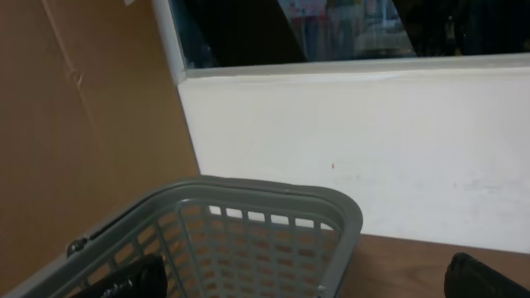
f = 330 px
Compared with the fingertips, the grey basket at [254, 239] sits off to the side by 6.9 cm to the left.
The remaining forward travel before the fingers are even with the grey basket is 28.2 cm.
